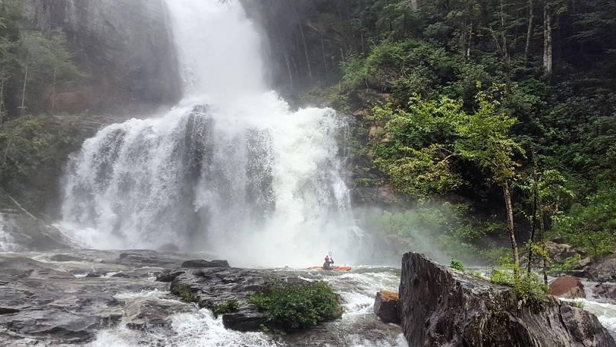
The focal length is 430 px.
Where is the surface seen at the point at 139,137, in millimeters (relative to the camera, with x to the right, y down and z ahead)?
(-9888, -2117, 25170)

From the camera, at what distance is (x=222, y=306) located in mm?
8916

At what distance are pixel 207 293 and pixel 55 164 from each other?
1999 centimetres

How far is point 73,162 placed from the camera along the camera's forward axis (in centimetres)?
2539

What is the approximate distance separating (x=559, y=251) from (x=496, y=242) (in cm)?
275

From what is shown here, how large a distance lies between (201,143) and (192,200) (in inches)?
127

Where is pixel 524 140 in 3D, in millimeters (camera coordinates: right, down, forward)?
(9116, -1416, 17804)

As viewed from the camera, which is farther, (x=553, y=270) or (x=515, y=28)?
(x=515, y=28)

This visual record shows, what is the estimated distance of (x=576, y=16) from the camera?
22.5 m

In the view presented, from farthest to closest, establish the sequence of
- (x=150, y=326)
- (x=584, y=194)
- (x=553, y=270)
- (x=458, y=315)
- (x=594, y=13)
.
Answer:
(x=594, y=13)
(x=584, y=194)
(x=553, y=270)
(x=150, y=326)
(x=458, y=315)

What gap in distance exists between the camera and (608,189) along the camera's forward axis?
16270 mm

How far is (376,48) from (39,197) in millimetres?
20870

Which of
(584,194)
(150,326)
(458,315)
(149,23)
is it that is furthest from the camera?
(149,23)

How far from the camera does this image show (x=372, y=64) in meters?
24.2

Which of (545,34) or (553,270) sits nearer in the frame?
(553,270)

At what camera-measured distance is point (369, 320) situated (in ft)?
30.0

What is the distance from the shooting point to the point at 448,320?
7.05m

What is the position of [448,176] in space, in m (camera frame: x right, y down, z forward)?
(3.30, 0.06, 9.97)

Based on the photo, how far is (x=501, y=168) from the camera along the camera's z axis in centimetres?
912

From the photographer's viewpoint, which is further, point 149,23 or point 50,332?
point 149,23

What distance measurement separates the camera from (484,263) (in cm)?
1673

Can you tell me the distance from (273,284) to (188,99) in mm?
30152

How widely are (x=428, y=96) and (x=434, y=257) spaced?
28.0ft
